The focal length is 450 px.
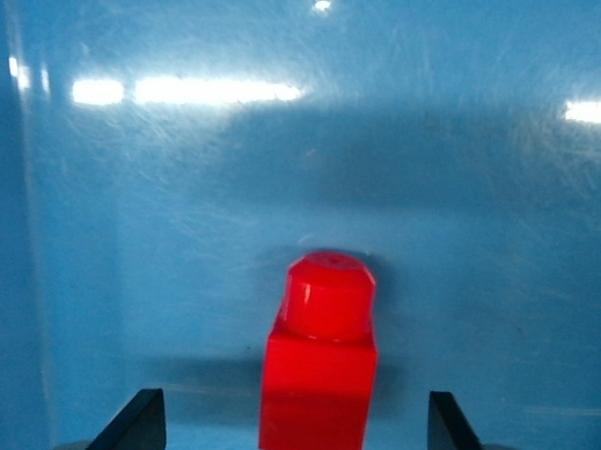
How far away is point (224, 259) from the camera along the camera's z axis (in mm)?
149

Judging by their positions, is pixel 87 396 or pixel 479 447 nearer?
pixel 479 447

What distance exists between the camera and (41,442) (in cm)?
16.6

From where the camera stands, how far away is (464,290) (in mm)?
145

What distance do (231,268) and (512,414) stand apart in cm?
11.2

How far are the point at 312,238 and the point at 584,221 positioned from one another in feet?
0.284

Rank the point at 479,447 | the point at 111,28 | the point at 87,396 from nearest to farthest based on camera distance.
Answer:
1. the point at 479,447
2. the point at 111,28
3. the point at 87,396

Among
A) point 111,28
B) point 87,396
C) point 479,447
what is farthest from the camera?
point 87,396

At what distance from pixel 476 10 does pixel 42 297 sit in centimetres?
16.6

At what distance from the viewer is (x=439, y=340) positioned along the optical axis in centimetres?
14.9

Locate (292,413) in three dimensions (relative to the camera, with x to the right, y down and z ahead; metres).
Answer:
(-0.002, 0.054, 0.125)

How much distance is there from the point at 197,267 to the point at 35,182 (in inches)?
2.29

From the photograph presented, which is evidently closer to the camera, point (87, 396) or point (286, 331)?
point (286, 331)

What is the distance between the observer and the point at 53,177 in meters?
0.148

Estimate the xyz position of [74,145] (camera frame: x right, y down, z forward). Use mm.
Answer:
(-71, -25, 145)

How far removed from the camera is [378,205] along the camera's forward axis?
0.142m

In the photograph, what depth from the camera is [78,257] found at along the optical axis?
15.3cm

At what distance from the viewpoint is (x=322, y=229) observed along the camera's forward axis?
145mm

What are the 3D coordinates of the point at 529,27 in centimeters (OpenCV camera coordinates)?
(6.6, -5.7, 12.7)

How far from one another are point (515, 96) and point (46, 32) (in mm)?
140

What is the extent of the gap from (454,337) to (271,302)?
0.063 m

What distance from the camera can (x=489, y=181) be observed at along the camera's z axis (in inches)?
5.40

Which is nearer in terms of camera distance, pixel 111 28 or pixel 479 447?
pixel 479 447
